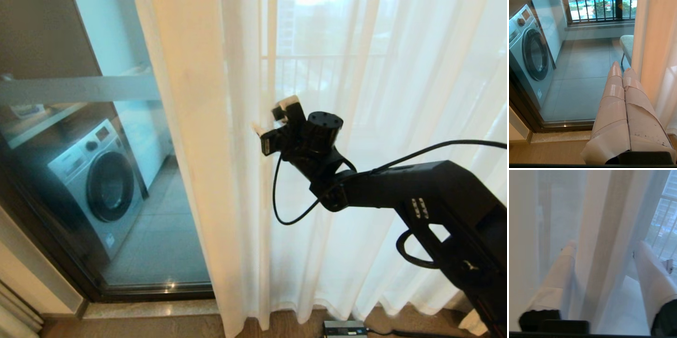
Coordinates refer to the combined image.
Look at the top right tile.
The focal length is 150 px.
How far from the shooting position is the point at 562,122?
4.448ft

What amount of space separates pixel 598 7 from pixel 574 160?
1079mm

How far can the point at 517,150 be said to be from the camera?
51.96 inches

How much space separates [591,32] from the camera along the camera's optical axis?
2.430ft

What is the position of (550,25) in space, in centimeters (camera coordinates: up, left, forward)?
(27.2, 19.6, 73.7)

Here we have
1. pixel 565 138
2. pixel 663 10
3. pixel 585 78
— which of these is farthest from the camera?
pixel 565 138

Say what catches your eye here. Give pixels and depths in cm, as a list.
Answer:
- padded stool (626,44): 76.5 cm

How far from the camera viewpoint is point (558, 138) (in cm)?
133.5

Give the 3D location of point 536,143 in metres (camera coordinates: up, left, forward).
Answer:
(-0.503, 0.473, 1.334)

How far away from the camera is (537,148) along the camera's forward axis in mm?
1302

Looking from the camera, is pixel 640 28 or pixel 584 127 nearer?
pixel 640 28

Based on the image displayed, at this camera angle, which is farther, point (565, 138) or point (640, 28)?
point (565, 138)

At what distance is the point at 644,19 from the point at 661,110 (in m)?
0.602

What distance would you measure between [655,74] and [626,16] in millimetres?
287

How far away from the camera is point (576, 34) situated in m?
0.753

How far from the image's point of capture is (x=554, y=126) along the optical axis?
53.07 inches

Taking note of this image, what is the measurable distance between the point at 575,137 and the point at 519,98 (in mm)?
553

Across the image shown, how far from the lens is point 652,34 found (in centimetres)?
49.9
